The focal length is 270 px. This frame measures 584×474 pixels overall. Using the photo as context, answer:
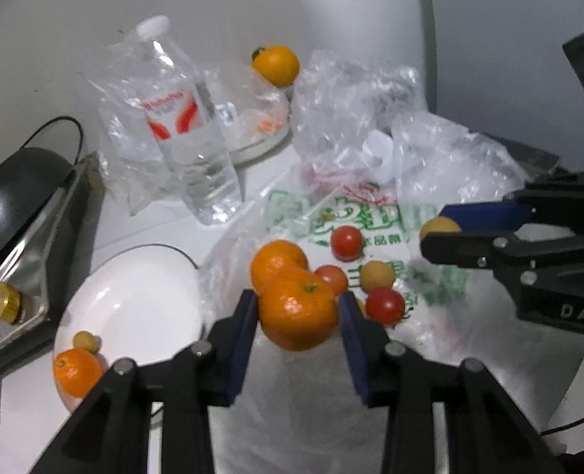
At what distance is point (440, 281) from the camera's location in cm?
18.5

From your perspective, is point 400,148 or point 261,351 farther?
point 400,148

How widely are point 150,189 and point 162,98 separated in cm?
19.6

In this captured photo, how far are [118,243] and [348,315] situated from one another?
330 mm

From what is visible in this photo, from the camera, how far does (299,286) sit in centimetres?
11.2

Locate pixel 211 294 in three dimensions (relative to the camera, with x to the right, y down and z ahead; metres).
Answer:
(-0.048, 0.034, 0.153)

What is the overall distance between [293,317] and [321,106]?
0.214 m

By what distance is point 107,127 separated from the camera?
0.889ft

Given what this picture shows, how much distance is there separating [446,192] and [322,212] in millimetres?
128

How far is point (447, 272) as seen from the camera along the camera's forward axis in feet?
0.616

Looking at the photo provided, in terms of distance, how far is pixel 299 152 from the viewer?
0.873 ft

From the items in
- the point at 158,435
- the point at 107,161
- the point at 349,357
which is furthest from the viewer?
the point at 107,161

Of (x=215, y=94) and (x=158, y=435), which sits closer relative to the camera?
(x=158, y=435)

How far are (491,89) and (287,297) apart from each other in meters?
0.601

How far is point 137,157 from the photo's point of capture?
27.2 centimetres

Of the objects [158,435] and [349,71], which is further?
[349,71]

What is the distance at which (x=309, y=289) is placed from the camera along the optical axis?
112 mm

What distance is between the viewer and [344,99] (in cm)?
23.8

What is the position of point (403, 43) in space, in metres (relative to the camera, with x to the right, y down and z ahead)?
(0.336, -0.586, 0.601)

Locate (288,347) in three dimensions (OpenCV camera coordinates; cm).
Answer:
(-0.2, 5.0, 11.3)

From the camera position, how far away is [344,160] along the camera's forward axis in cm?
23.5

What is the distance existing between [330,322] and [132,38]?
446 mm

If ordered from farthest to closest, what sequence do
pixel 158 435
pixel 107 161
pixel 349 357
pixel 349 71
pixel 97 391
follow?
1. pixel 107 161
2. pixel 349 71
3. pixel 158 435
4. pixel 349 357
5. pixel 97 391
